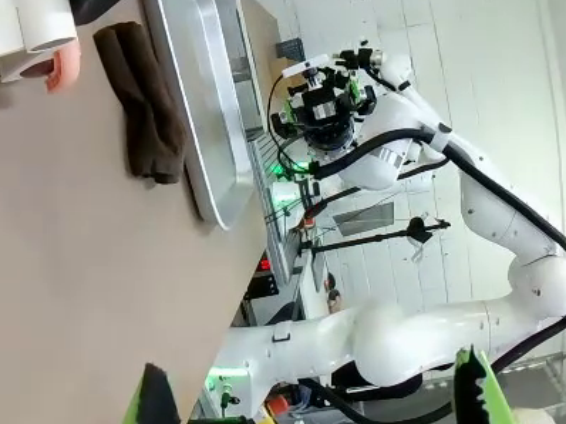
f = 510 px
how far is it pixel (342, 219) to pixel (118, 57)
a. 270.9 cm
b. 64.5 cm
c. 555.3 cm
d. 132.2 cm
a. 270.9 cm
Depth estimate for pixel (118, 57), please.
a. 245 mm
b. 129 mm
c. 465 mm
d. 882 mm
c. 465 mm
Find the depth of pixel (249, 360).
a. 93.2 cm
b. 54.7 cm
a. 93.2 cm
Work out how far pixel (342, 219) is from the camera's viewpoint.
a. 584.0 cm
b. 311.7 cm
b. 311.7 cm
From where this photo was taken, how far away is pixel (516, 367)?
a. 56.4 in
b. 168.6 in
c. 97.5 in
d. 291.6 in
b. 168.6 in
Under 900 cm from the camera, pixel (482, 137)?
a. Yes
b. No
a. Yes
